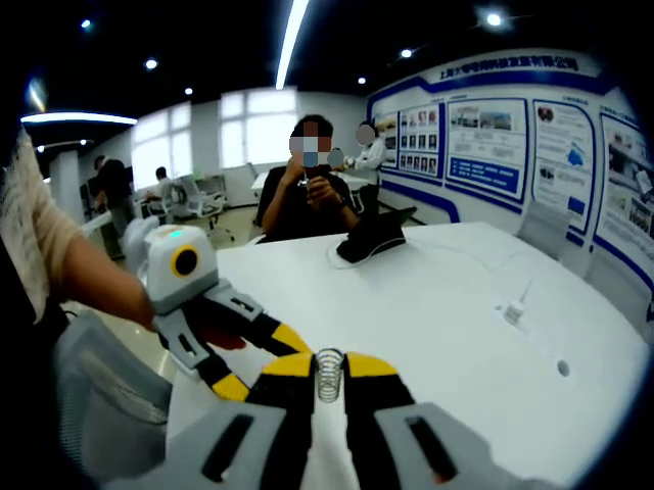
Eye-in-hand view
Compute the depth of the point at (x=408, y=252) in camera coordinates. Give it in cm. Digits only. 58.3
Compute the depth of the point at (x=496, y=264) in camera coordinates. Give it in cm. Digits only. 50.2
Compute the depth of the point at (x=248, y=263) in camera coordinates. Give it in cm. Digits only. 53.0
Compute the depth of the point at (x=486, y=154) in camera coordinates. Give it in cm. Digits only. 167.2
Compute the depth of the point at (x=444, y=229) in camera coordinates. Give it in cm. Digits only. 76.5
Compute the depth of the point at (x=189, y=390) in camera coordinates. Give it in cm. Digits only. 20.0
